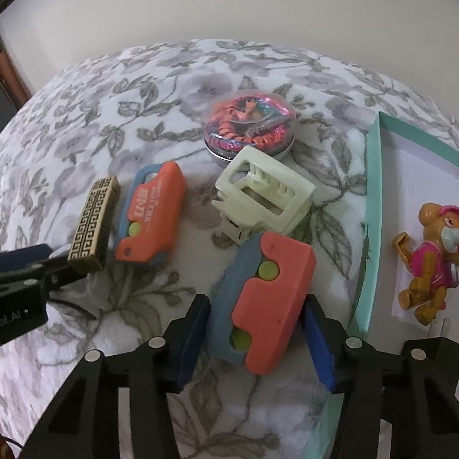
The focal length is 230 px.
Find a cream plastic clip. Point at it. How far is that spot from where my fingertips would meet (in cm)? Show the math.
Where the fingertips would meet: pixel (254, 302), depth: about 12.9 cm
Cream plastic clip: pixel (271, 197), depth: about 13.2 cm
Ahead = object depth - fingertip depth = 13.2 - 12.9 = 0.3 cm
Right of the fingertips: about 1.0 cm
Down from the fingertips: about -6.2 cm
Total distance = sqrt(ahead^2 + right^2 + down^2) = sqrt(0.3^2 + 1.0^2 + (-6.2)^2) = 6.3 cm
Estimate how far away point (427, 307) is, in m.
0.098
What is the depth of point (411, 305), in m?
0.109
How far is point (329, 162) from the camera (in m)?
0.162
